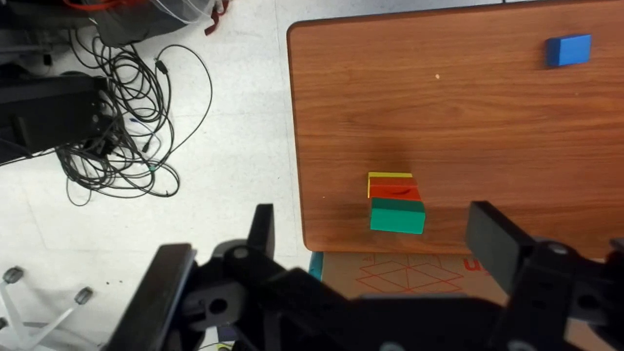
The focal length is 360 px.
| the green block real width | 0.04 metres. |
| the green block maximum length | 0.06 metres. |
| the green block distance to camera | 0.43 metres. |
